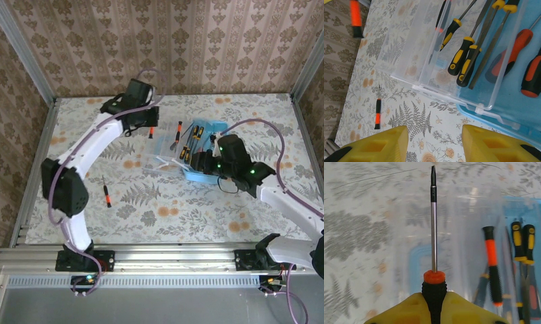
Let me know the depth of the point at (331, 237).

290 millimetres

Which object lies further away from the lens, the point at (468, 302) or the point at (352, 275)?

The point at (352, 275)

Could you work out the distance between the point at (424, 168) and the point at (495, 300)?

285 millimetres

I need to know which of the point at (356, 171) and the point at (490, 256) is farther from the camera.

The point at (356, 171)

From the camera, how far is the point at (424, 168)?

349 millimetres

